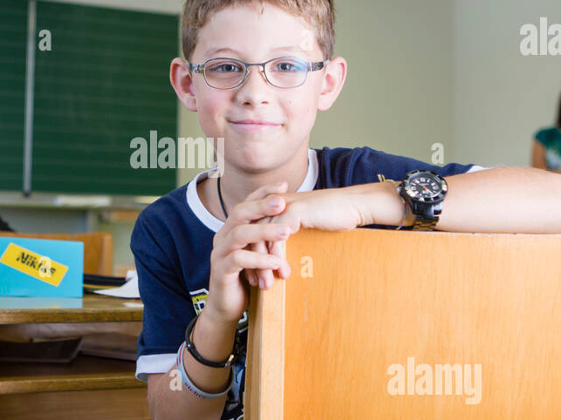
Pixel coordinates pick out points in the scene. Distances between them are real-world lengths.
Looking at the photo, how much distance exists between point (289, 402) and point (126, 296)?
935 millimetres

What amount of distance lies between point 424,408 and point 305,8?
51 cm

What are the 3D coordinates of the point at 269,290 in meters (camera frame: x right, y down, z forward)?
(-0.01, 0.07, 0.81)

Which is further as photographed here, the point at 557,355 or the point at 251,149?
the point at 251,149

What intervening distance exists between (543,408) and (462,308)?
0.13 metres

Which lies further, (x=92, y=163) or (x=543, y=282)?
(x=92, y=163)

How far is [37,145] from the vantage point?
5149 millimetres

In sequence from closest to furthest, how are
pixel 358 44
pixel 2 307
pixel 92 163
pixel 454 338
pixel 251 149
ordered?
1. pixel 454 338
2. pixel 251 149
3. pixel 2 307
4. pixel 92 163
5. pixel 358 44

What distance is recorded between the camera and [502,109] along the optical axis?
20.9ft

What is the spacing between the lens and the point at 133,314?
4.81ft

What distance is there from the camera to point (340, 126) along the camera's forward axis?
17.9ft

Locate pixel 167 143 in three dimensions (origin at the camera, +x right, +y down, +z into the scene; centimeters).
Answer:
(-72, -43, 552)

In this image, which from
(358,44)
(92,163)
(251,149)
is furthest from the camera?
(358,44)

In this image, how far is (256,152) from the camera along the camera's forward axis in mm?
1054

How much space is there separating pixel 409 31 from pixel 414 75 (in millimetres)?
329

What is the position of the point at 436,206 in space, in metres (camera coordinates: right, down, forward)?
(0.16, 0.00, 0.93)

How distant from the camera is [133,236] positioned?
1.15 m

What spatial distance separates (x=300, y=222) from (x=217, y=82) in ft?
0.96

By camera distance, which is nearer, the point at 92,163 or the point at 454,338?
the point at 454,338

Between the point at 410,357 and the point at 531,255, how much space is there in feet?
0.46

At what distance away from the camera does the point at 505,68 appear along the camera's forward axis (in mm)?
6343

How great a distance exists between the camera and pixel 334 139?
6.06 feet

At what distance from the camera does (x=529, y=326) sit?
0.83 m
